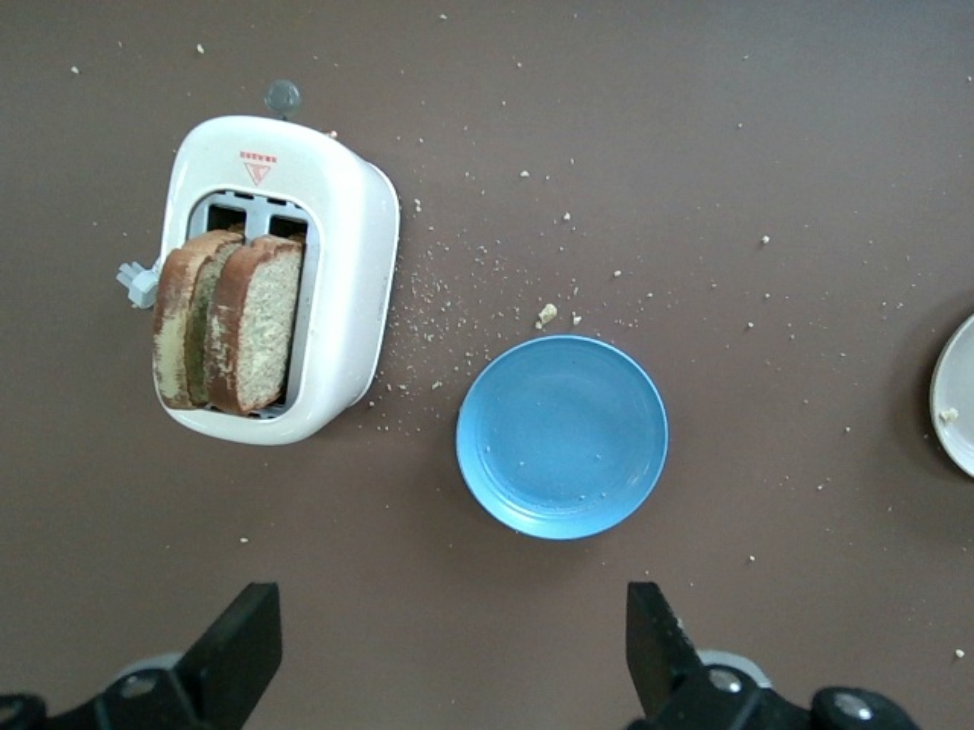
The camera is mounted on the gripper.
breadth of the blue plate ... 20cm
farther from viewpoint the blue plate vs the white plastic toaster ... The blue plate
